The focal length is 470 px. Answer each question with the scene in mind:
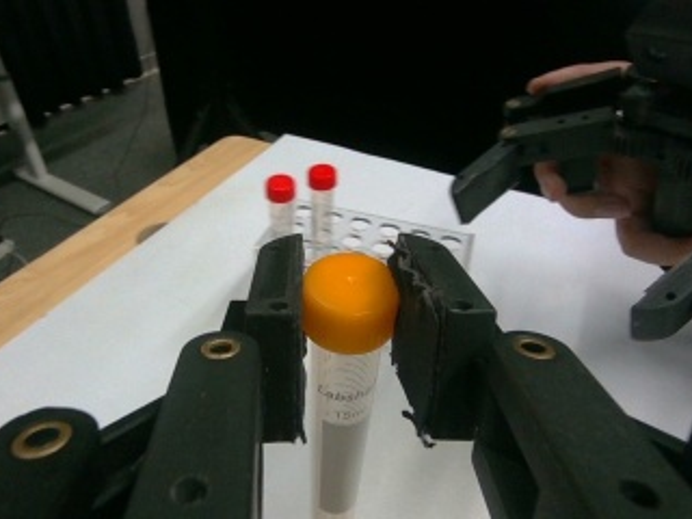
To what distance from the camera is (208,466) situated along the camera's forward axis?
48 mm

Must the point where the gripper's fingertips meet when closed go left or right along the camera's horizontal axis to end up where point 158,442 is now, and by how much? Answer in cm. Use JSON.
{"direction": "left", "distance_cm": 2.0}

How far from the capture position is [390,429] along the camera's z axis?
32.1 centimetres

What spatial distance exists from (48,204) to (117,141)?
1.617 ft

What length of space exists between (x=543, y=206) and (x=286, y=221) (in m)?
0.34

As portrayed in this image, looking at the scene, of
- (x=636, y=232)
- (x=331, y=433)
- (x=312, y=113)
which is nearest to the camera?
(x=331, y=433)

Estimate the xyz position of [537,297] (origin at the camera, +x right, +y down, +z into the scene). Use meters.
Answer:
(0.167, 0.033, 0.429)

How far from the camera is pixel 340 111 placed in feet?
4.03

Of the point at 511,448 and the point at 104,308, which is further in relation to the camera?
the point at 104,308

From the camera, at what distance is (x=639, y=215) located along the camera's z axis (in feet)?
0.85

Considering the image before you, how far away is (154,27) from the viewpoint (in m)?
1.32

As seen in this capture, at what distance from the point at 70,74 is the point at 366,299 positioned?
252.4 cm

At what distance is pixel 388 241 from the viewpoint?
369mm

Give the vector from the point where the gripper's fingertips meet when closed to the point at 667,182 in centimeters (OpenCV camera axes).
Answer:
(15.0, -4.4, 11.9)

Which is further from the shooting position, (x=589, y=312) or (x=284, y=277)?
(x=589, y=312)

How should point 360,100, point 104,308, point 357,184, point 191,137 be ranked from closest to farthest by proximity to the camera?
point 104,308, point 357,184, point 360,100, point 191,137

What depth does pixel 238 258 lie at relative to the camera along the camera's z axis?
449mm

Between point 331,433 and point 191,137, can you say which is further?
point 191,137

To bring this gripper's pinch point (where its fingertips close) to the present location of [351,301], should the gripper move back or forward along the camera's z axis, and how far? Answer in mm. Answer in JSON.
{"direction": "back", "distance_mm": 27}

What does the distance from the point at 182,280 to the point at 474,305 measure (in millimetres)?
386

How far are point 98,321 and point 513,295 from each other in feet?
1.18

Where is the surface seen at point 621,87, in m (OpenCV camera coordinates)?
(0.132, -0.083, 0.238)

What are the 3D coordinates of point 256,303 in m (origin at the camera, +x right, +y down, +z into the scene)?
(-0.015, 0.007, 0.075)

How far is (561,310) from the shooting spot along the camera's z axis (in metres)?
0.42

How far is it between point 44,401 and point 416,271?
1.105 ft

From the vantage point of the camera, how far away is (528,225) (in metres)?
0.51

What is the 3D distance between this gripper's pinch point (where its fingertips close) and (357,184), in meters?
0.46
